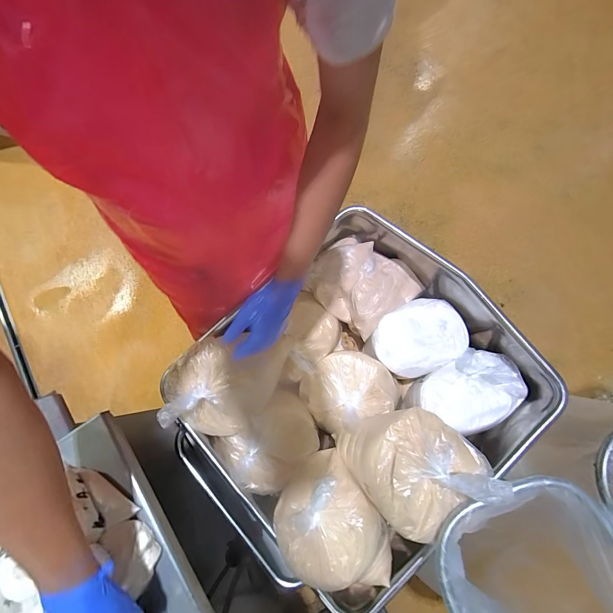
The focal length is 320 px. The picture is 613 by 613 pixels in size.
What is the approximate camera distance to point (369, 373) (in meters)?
0.812

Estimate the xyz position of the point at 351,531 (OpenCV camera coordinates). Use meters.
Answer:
(0.088, 0.435, 0.627)

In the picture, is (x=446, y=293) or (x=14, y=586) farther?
(x=446, y=293)

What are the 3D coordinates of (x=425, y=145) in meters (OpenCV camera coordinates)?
(0.631, -0.854, 1.716)

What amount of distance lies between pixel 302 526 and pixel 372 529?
14.1 cm

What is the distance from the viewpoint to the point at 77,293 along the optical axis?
1.637 metres

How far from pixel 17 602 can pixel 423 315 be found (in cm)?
87.2

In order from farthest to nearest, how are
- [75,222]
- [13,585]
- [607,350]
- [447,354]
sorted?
[75,222]
[607,350]
[447,354]
[13,585]

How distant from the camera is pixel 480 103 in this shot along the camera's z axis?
68.53 inches

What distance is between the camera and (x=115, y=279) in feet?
5.382

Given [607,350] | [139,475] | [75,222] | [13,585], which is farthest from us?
[75,222]

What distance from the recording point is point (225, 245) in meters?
0.515

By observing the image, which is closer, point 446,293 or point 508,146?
point 446,293

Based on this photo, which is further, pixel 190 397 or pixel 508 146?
pixel 508 146

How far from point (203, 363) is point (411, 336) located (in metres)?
0.530

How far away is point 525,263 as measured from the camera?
5.102 feet

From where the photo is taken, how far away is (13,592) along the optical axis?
0.379m

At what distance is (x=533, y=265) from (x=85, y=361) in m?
2.184

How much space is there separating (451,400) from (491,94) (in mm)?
1768

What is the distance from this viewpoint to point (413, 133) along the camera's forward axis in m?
1.730

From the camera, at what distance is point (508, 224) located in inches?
62.08

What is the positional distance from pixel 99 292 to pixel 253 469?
53.50 inches

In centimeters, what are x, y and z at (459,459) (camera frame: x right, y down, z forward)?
(29.4, 29.2, 62.1)
